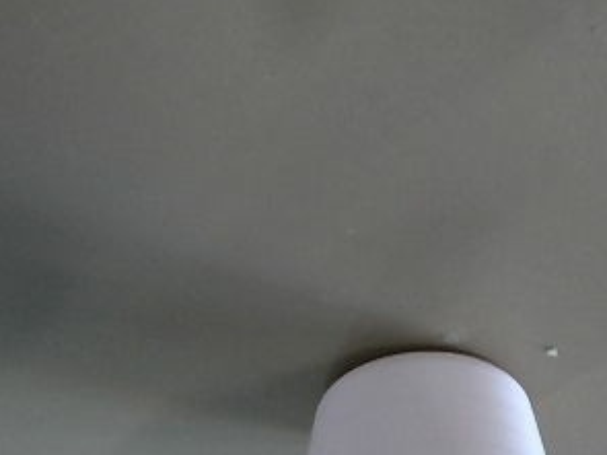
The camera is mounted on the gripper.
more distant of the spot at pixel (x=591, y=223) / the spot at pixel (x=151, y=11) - The spot at pixel (x=591, y=223).
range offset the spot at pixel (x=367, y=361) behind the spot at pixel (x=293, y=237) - 3.8 cm.
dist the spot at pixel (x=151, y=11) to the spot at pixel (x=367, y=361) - 11.8 cm.
